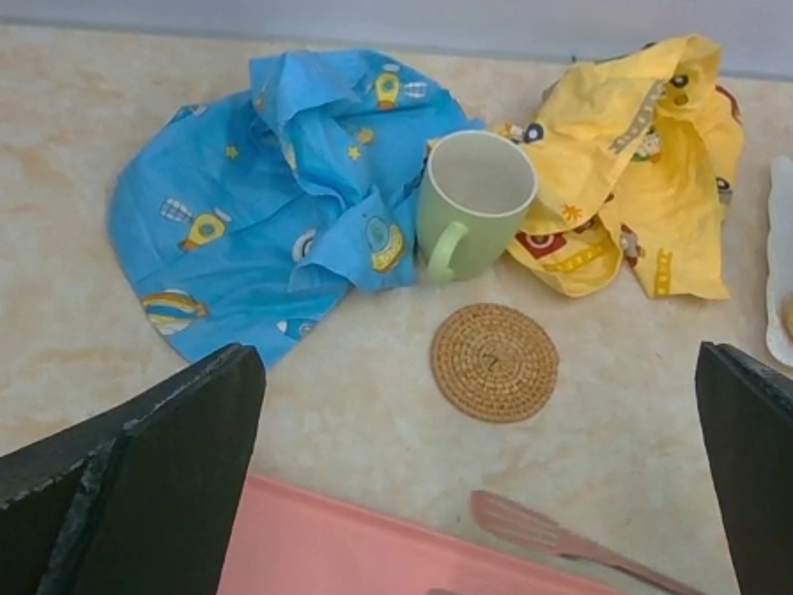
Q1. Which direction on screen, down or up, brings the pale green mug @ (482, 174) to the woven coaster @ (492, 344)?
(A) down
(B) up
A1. (A)

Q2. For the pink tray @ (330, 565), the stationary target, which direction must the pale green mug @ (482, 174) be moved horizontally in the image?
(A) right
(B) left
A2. (B)

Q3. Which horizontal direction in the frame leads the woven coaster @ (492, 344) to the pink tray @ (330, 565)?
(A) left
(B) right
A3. (A)

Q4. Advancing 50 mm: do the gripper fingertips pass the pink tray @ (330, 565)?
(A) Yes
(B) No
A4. (B)

